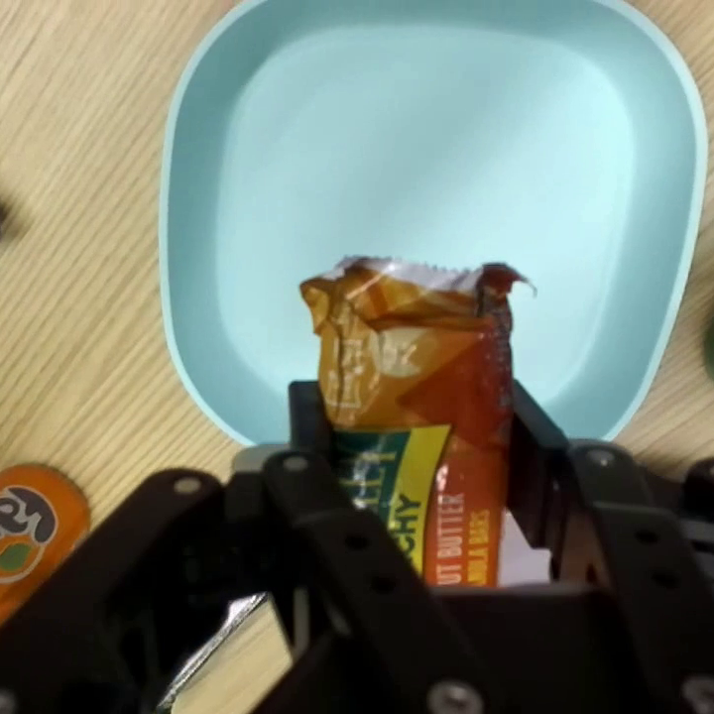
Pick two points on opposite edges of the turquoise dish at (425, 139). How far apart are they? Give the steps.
Real size ≈ 19.2 cm
Opposite edges: (159, 222), (697, 222)
Apparent size = 697 - 159 = 538 px
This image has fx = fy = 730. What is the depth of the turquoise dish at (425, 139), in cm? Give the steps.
Distance from the camera = focal length × real size / apparent size = 730 × 19.2 / 538 = 26.1 cm
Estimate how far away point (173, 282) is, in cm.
28.9
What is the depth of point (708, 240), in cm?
27.2
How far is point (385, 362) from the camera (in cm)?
14.3
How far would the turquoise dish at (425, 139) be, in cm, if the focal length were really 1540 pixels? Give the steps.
Distance from the camera = focal length × real size / apparent size = 1540 × 19.2 / 538 = 55.0 cm
